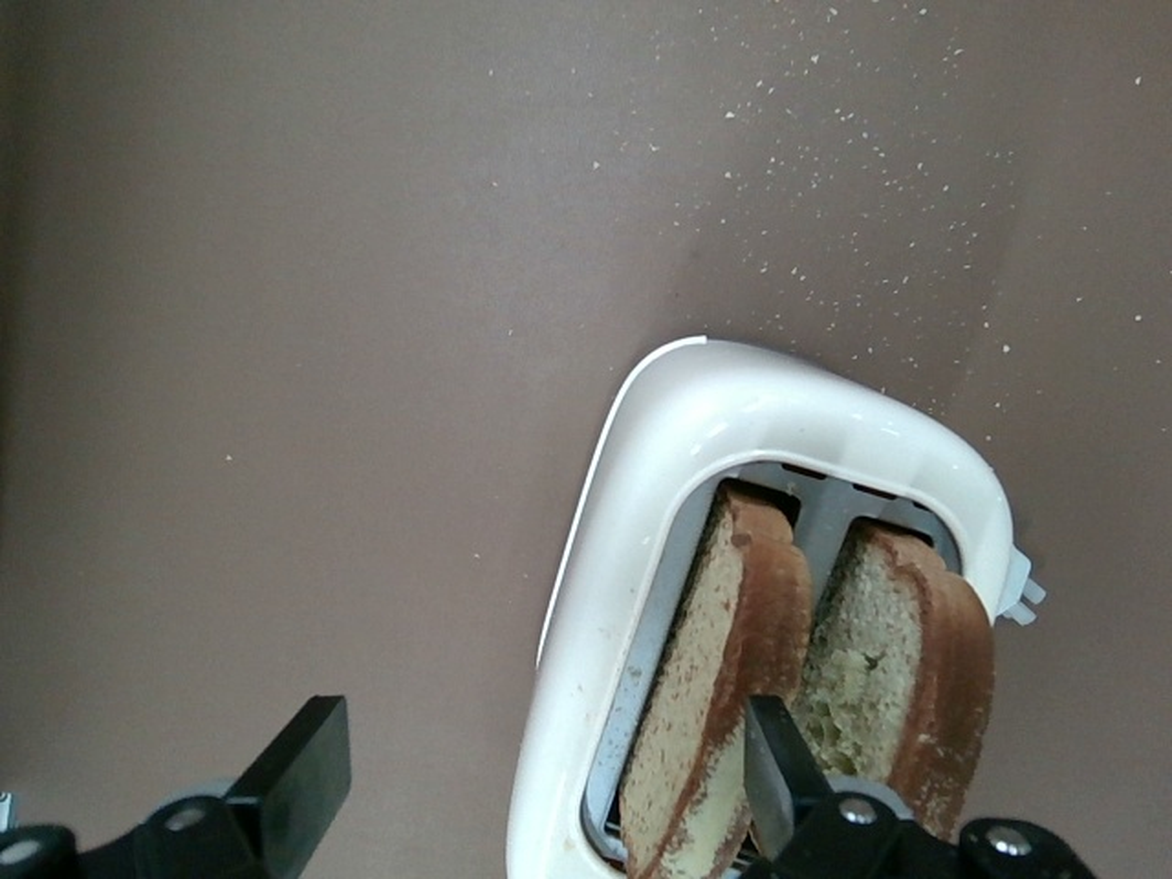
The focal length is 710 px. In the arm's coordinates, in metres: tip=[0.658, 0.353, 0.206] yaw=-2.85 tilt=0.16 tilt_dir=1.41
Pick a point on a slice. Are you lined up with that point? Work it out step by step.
Slice: pixel (746, 614)
Going straight down, the gripper lands at: (573, 601)
Error right in the picture ≈ 0.045 m
Error up in the picture ≈ 0.023 m
Picture right, in the arm's axes = (cos(yaw), sin(yaw)) = (cos(-2.85), sin(-2.85)) = (-0.958, -0.287)
Picture up, in the arm's axes = (-sin(yaw), cos(yaw)) = (0.287, -0.958)
Move = error right · picture right + error up · picture up = 0.045 · (-0.958, -0.287) + 0.023 · (0.287, -0.958) = (-0.037, -0.035) m
Target = tip + move = (0.658, 0.353) + (-0.037, -0.035) = (0.621, 0.318) m
Distance to move = √((-0.037)² + (-0.035)²) = 0.051 m
Lined up (within 0.02 m)? 0.051 ≥ 0.02, so no
